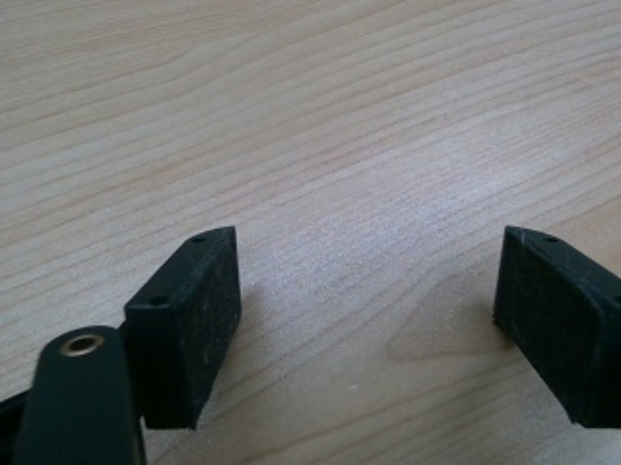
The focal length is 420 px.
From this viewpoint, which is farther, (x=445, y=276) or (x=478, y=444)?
(x=445, y=276)

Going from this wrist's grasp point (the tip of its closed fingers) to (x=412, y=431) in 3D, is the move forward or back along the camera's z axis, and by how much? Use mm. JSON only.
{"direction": "back", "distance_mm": 19}

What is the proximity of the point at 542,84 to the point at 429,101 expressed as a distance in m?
0.043

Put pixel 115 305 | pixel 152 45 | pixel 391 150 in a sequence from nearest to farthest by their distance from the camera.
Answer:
pixel 115 305
pixel 391 150
pixel 152 45

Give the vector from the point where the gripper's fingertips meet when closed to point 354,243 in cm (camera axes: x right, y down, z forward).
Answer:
(-0.2, -0.5, 0.6)

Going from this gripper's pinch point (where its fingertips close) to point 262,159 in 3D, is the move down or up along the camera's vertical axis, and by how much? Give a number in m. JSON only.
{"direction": "up", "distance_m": 0.031}

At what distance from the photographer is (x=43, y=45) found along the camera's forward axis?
0.166 m

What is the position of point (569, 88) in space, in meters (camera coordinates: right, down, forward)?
(0.093, -0.052, 0.146)

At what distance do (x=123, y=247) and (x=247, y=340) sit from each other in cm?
4.6

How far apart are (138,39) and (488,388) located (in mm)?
171

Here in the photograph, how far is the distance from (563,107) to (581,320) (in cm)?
10.4

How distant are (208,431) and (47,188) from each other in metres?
0.089

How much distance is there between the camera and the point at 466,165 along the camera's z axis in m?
0.131

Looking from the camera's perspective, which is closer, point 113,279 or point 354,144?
point 113,279

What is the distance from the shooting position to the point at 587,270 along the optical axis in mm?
72

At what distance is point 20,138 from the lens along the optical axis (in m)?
0.142

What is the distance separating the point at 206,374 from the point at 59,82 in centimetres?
13.4

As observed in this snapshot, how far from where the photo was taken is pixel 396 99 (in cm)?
14.6

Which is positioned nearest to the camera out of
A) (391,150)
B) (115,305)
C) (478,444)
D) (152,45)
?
(478,444)

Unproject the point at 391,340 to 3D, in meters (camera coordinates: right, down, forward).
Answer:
(0.020, 0.027, 0.105)

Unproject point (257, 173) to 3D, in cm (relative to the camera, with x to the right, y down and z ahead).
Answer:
(-1.6, -1.8, 13.2)

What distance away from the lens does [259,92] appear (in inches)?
5.89

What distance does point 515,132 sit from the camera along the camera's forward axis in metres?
0.137

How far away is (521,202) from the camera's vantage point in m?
0.123

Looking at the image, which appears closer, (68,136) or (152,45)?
(68,136)

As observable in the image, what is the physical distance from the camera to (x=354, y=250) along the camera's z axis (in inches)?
4.63

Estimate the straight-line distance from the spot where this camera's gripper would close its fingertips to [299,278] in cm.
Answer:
1.8
